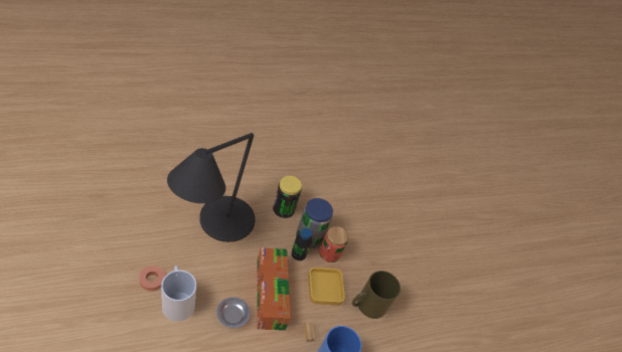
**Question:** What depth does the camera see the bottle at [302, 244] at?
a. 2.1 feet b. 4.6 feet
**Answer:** b

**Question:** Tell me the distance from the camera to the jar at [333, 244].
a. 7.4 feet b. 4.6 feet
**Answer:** b

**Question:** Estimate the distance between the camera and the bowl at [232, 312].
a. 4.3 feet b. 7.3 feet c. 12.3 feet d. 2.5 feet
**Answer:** a

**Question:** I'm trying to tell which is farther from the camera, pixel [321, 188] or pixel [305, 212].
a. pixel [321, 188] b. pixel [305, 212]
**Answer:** a

